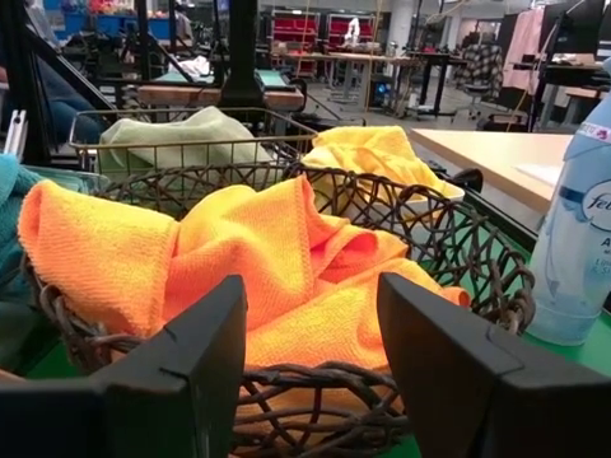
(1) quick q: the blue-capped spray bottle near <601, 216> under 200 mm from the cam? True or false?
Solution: false
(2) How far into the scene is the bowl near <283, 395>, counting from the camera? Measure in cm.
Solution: 16.6
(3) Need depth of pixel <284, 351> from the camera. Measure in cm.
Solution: 18.9
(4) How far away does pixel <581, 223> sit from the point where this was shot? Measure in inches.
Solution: 13.4
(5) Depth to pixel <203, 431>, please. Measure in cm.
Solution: 6.6
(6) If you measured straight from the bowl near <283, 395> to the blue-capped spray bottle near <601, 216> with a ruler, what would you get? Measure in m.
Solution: 0.295
